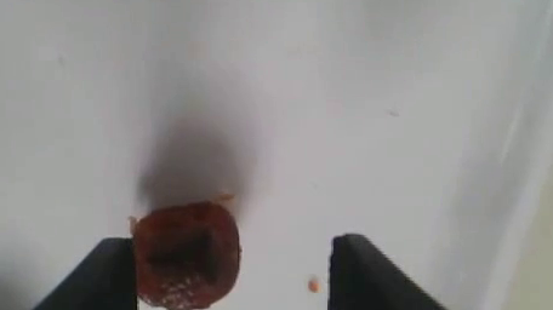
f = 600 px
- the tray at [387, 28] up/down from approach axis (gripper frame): 4.2 centimeters up.
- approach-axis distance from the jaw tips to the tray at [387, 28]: 4.3 centimeters.
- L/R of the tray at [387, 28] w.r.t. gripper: Right.
